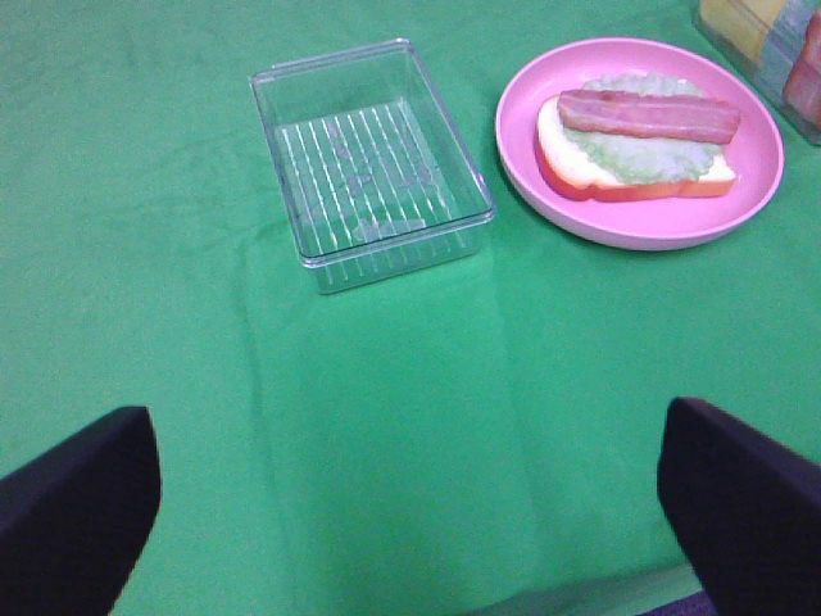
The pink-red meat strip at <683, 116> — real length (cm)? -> 13.5
